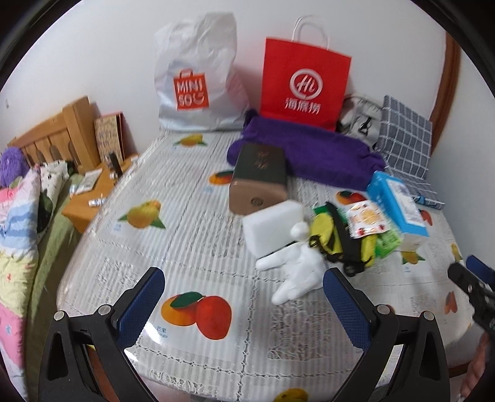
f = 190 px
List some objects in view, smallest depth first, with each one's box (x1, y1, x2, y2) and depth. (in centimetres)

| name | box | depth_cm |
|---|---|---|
| white glove | [256, 222, 326, 305] | 21.8 |
| white foam block | [242, 200, 304, 258] | 22.7 |
| green plastic packet | [375, 220, 402, 259] | 23.3 |
| small snack packet | [347, 200, 389, 238] | 24.0 |
| brown box | [229, 143, 288, 215] | 25.3 |
| blue white box | [367, 171, 429, 252] | 27.8 |
| white plastic bag | [155, 13, 249, 131] | 35.0 |
| red paper bag | [260, 35, 351, 130] | 38.5 |
| purple cloth | [227, 116, 385, 190] | 42.7 |

